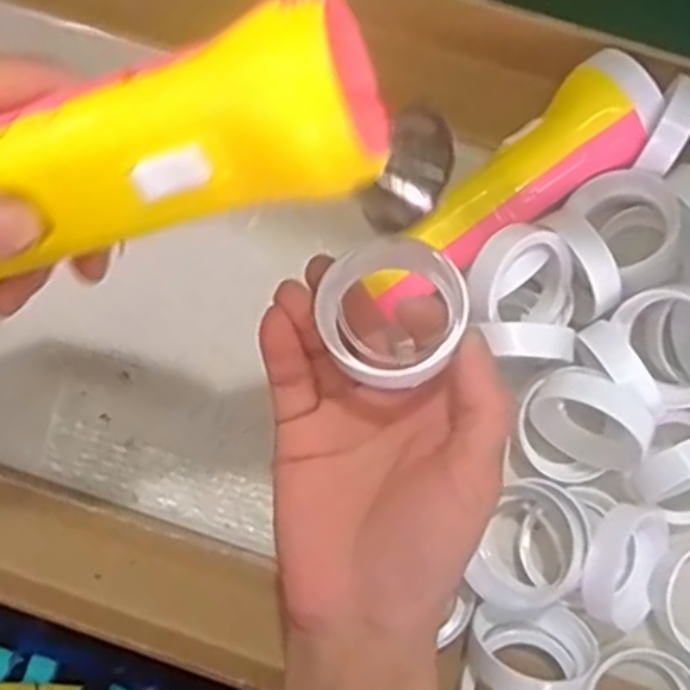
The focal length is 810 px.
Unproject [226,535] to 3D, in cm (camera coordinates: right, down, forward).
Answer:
(-5.6, 9.1, 38.6)

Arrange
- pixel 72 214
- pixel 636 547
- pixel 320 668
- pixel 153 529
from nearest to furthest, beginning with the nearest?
pixel 72 214, pixel 320 668, pixel 636 547, pixel 153 529

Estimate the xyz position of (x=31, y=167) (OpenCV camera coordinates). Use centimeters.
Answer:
(-8.4, -4.7, 22.0)

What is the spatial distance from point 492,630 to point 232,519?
131 millimetres

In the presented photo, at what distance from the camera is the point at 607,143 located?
1.225 feet

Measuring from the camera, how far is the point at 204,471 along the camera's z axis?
0.39 metres

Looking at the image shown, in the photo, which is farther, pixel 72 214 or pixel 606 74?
pixel 606 74

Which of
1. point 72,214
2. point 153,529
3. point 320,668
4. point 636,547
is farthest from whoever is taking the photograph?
point 153,529

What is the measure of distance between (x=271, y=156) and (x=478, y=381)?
11.2 cm

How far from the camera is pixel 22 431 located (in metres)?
0.40

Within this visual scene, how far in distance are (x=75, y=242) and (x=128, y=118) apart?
4.4cm

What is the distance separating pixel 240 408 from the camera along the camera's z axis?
1.304 ft

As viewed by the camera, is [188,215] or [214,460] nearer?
[188,215]

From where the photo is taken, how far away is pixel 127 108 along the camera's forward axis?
213 millimetres

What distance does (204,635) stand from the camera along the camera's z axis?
0.37 meters

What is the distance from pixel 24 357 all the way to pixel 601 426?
28.8cm

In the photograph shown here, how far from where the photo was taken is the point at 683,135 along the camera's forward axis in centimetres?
36.6

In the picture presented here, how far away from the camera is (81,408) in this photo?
1.325 ft

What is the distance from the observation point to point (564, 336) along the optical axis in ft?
1.17

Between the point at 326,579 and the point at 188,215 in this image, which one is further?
the point at 326,579

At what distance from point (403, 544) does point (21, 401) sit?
22.6cm

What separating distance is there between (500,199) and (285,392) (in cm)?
14.4

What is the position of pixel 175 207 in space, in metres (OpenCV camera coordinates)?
(-0.046, -0.038, 0.225)
